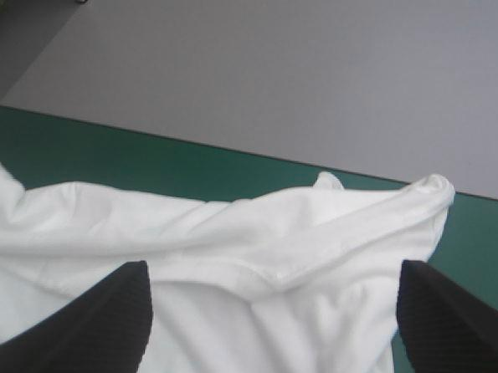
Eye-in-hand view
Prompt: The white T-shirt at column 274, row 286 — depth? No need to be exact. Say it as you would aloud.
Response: Three hundred seventeen millimetres

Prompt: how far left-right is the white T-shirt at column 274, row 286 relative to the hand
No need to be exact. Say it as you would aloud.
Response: Right by four millimetres

